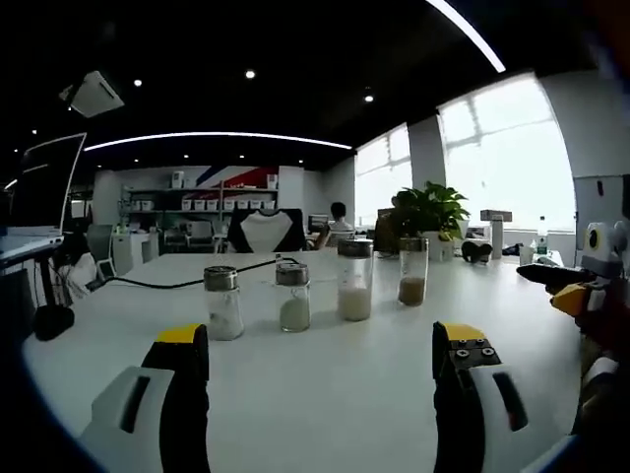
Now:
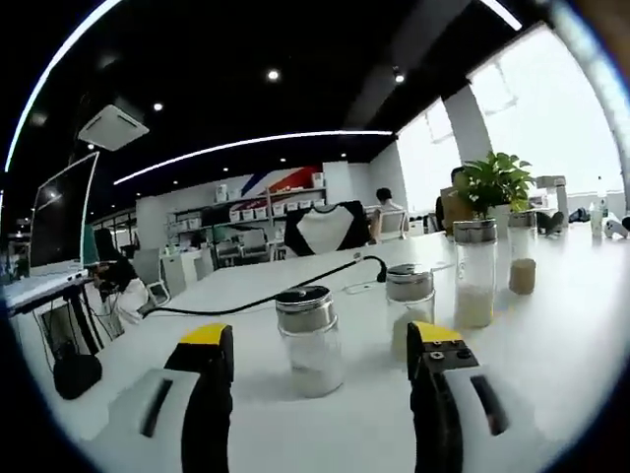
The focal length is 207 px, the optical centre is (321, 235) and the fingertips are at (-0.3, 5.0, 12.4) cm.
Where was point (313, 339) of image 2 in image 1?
[223, 297]
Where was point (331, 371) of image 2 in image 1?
[234, 322]
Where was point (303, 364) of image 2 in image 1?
[216, 313]
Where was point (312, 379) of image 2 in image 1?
[222, 326]
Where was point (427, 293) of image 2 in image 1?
[302, 282]
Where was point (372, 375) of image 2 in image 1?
[263, 333]
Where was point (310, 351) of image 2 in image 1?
[221, 306]
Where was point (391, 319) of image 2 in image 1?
[280, 301]
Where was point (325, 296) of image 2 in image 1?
[232, 271]
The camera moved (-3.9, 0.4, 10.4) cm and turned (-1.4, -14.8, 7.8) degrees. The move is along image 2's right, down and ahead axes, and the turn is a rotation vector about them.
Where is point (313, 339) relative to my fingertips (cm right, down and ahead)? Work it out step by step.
Same point in image 1: (223, 297)
Lens distortion: too large to triangulate
Depth ≈ 13.1 cm
Right of the camera ≈ -0.6 cm
Down from the camera ≈ 7.2 cm
From the fingertips = (right, down, depth) − fingertips = (-0.6, 7.2, 13.1) − (-0.3, 5.0, 12.4) = (-0.3, 2.2, 0.7) cm
Would the fingertips close on that exact spot? no
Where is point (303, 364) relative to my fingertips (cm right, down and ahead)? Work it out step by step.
Same point in image 1: (216, 313)
Lens distortion: significant, but it mostly cancels in the depth
Corrected for the turn = (216, 313) rotated by (1.4, 14.8, -7.8) degrees = (287, 310)
Shift in y = 310 − 364 = -54 px
Pixels from centre = 310 − 235 = 75 px
Depth = (focal length × move down − pixels from centre × move ahead) ÷ shift = (207 × 0.4 − 75 × 10.4) ÷ (-54) = (82.8 − 780) ÷ (-54) = -697.2 ÷ (-54) = 12.9 cm
Right of the camera ≈ -1.3 cm
Down from the camera ≈ 9.3 cm
From the fingertips = (right, down, depth) − fingertips = (-1.3, 9.3, 12.9) − (-0.3, 5.0, 12.4) = (-1.0, 4.3, 0.5) cm
Would the fingertips close on that exact spot? no
